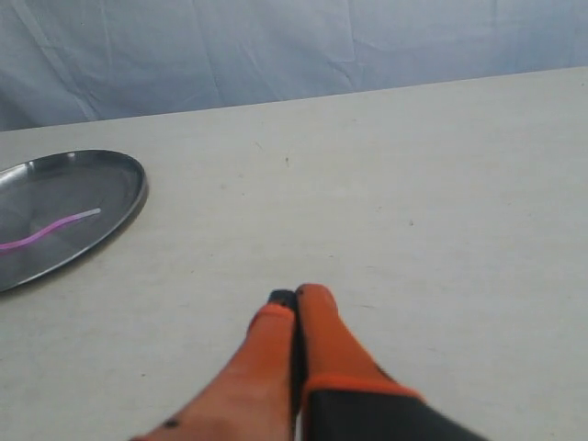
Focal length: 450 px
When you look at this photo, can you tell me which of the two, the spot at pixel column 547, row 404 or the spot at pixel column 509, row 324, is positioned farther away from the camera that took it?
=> spot at pixel column 509, row 324
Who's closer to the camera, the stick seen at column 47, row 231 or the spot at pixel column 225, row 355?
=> spot at pixel column 225, row 355
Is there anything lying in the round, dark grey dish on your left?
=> Yes, a thin pink stick.
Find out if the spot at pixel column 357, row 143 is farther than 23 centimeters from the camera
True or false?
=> true
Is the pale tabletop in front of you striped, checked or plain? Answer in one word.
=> Plain
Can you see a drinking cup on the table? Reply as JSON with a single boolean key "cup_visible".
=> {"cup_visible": false}
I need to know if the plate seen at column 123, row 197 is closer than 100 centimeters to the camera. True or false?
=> true
